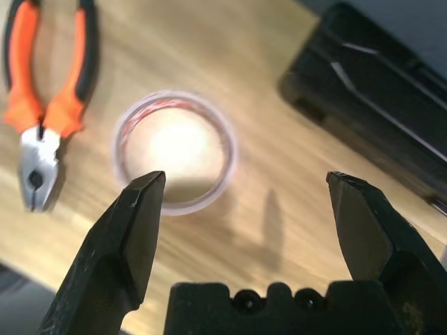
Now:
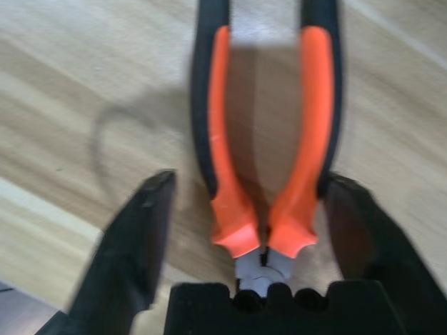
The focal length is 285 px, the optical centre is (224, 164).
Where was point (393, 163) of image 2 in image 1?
[132, 91]
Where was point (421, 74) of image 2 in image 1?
[144, 46]
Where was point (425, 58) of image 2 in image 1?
[146, 39]
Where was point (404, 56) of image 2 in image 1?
[135, 36]
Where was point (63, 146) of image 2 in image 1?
out of view
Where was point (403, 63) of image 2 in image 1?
[135, 39]
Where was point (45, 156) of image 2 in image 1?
out of view
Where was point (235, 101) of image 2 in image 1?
[41, 50]
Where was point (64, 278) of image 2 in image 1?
out of view
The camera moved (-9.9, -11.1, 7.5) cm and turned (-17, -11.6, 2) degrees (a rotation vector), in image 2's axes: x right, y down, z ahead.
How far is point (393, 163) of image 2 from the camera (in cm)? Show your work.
In image 1: (132, 91)
Lens distortion: small
Without the rotation = (132, 91) rotated by (17, 11.6, -2) degrees = (181, -1)
Shift in x = 181 - 393 = -212 px
Pixels from centre = 181 - 224 = -43 px
Depth = (focal length · move right - pixels from centre · move ahead) / shift = (285 · (-9.9) - (-43) · 7.5) / (-212) = (-2821.5 - (-322.5)) / (-212) = -2499 / (-212) = 11.8 cm
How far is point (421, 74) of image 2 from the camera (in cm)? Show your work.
In image 1: (144, 46)
Lens distortion: small
Without the rotation = (144, 46) rotated by (17, 11.6, -2) degrees = (189, -60)
Shift in x = 189 - 421 = -232 px
Pixels from centre = 189 - 224 = -35 px
Depth = (focal length · move right - pixels from centre · move ahead) / shift = (285 · (-9.9) - (-35) · 7.5) / (-232) = (-2821.5 - (-262.5)) / (-232) = -2559 / (-232) = 11.0 cm
